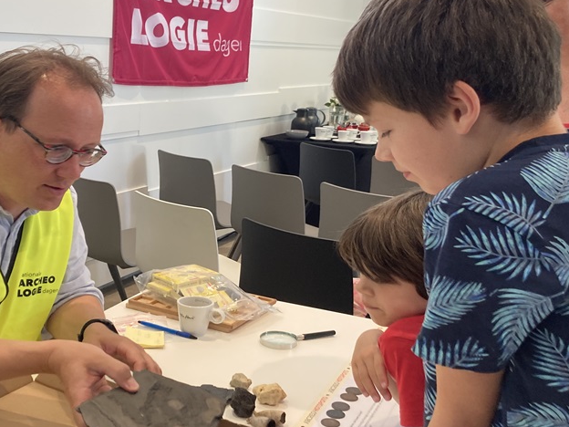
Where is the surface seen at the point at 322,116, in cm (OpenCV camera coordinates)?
(31, -82, 596)

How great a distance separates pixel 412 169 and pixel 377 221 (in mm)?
384

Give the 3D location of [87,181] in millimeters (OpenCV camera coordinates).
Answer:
(-875, -144, 3038)

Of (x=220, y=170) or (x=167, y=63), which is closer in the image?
(x=167, y=63)

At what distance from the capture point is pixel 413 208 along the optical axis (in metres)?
1.18

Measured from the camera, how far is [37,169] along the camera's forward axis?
50.3 inches

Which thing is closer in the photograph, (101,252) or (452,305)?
(452,305)

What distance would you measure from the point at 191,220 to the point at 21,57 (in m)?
1.42

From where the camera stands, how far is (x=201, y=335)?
5.11ft

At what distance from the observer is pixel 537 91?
762 mm

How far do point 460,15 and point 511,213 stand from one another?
210mm

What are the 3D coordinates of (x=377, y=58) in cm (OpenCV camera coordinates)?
(10, -17, 77)

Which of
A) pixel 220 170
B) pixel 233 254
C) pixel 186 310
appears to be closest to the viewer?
pixel 186 310

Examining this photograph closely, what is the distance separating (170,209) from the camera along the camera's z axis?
2.73m

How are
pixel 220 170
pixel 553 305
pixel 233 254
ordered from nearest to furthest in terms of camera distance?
pixel 553 305 → pixel 233 254 → pixel 220 170

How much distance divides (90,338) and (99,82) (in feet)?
1.70

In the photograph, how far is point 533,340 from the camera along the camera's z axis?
733 millimetres

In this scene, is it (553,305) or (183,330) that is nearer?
(553,305)

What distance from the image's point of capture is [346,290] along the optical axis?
87.0 inches

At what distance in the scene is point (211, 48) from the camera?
4385 mm

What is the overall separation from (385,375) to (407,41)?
0.63m

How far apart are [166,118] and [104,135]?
0.59 meters

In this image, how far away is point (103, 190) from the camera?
304 cm
